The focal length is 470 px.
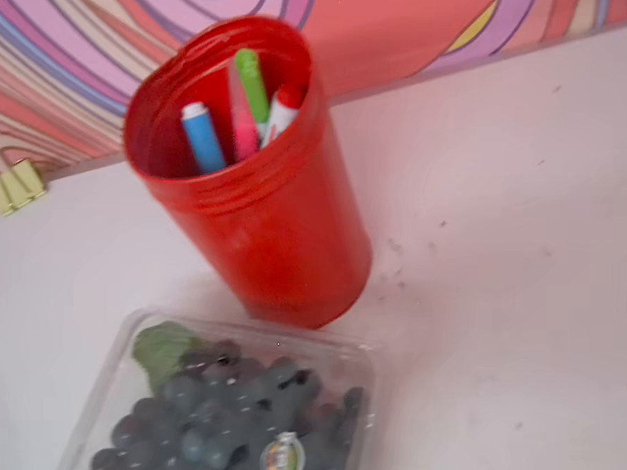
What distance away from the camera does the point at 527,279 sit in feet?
1.024

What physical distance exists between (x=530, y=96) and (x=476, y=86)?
0.151 feet

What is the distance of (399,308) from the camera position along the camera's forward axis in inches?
12.84

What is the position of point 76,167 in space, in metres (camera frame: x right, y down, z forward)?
(-0.256, -0.065, 0.529)

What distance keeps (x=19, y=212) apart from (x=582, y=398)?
1.737 ft

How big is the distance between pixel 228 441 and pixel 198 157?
15.6cm

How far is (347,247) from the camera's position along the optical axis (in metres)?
0.307

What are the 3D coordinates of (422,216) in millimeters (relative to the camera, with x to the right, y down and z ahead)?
(84, -11, 364)

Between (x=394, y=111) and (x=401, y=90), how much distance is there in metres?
0.026

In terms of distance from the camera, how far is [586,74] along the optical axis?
0.398 metres

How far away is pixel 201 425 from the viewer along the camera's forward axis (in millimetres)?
246

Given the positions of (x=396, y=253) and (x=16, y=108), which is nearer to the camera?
(x=396, y=253)

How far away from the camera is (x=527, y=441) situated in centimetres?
25.7

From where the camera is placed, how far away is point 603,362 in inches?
10.67

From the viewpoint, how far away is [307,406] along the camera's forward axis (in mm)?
240

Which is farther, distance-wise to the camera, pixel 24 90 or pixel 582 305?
pixel 24 90

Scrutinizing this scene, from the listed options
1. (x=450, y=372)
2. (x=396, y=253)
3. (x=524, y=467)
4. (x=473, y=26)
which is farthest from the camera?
(x=473, y=26)

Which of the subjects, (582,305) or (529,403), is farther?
(582,305)

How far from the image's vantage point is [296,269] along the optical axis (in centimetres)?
28.9

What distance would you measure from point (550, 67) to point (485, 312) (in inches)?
8.77

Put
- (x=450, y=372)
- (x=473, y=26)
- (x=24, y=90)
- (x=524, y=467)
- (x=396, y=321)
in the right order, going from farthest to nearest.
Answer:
(x=24, y=90) > (x=473, y=26) > (x=396, y=321) > (x=450, y=372) > (x=524, y=467)

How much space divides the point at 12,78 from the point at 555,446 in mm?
537

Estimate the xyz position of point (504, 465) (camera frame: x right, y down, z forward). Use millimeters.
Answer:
(110, 124, 254)
